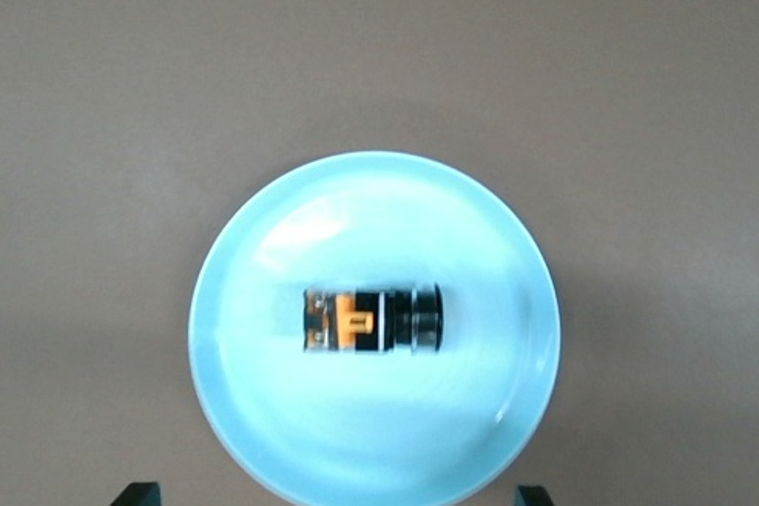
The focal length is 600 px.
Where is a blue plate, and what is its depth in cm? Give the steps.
Pixel: (358, 435)
Endpoints: (243, 467), (505, 205)
Size in pixels = sqrt((505 - 243)**2 + (467 - 205)**2) = 371 px
Real size ~ 18.7 cm
Distance = focal length * real size / size in pixels = 600 * 18.7 / 371 = 30.2 cm
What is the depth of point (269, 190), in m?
0.297
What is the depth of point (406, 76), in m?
0.307
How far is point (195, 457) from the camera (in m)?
0.322
